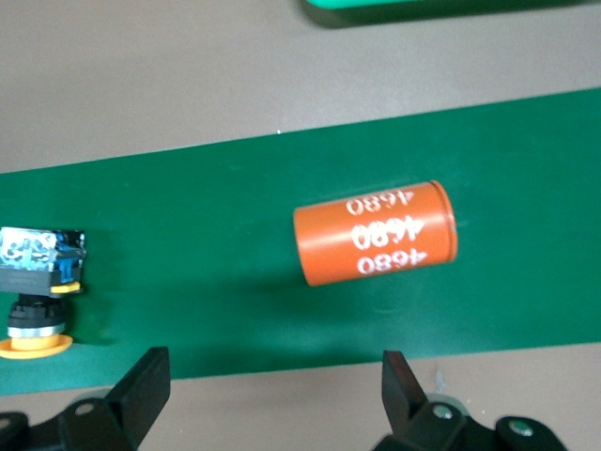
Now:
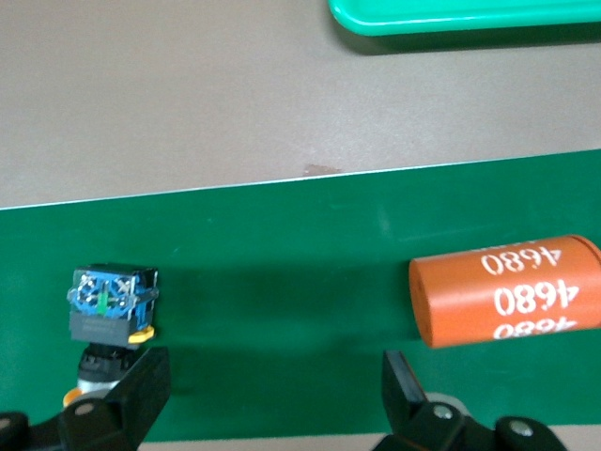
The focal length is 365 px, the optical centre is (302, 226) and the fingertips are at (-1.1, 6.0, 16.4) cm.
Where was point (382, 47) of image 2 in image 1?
[345, 20]
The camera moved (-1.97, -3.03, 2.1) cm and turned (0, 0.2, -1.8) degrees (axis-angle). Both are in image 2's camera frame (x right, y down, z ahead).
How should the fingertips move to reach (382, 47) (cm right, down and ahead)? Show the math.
Same point in image 1: (345, 20)
Lens distortion: small
Without the rotation = (345, 20) rotated by (0, -0.2, 1.8) degrees = (350, 22)
Shift in x = 350 - 382 = -32 px
Pixels from centre = 350 - 302 = 48 px
Depth = (focal length * move right - pixels from centre * move ahead) / shift = (365 * (-1.97) - 48 * 2.1) / (-32) = (-719.05 - 100.8) / (-32) = -819.85 / (-32) = 25.6 cm
Right of the camera = (x - centre x) * depth / focal length = (382 - 302) * 25.6 / 365 = 5.6 cm
Down from the camera = (y - centre y) * depth / focal length = (47 - 226) * 25.6 / 365 = -12.6 cm
Offset = (right, down, depth) - fingertips = (5.6, -12.6, 25.6) - (-1.1, 6.0, 16.4) = (6.7, -18.6, 9.2) cm
Between the fingers? no
